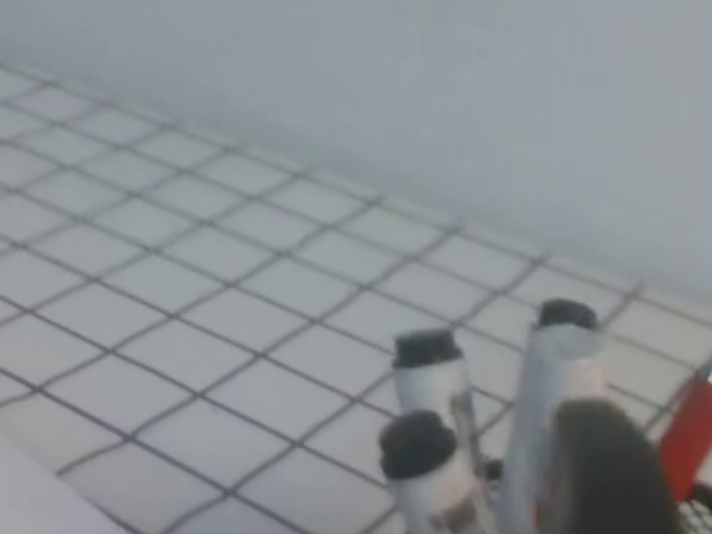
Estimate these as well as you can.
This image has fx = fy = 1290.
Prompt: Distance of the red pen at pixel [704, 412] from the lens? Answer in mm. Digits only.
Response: 296

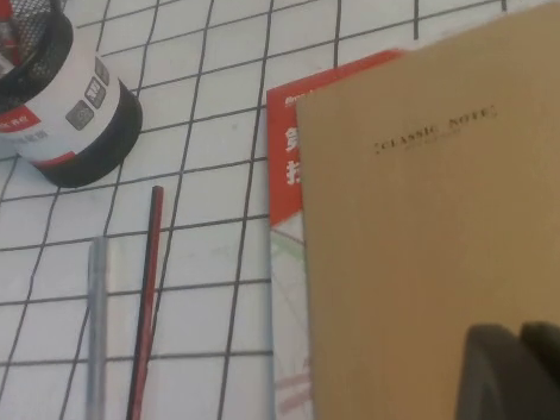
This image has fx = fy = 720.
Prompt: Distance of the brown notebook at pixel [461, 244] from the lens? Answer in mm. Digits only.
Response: 323

